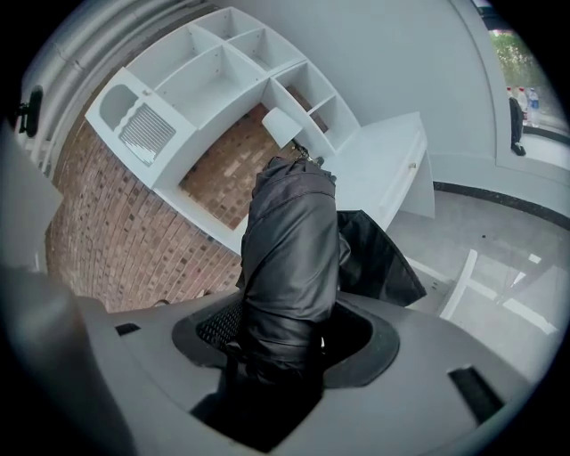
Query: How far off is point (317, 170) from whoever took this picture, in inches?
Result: Approximately 4.5 in.
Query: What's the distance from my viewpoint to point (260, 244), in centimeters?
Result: That's 9.7 cm.
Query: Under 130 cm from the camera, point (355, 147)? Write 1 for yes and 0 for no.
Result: 1
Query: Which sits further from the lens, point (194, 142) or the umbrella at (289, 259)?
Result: That's point (194, 142).
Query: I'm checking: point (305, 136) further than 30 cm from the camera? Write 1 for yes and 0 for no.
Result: 1
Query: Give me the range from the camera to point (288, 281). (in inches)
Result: The camera is 3.4 in from point (288, 281).
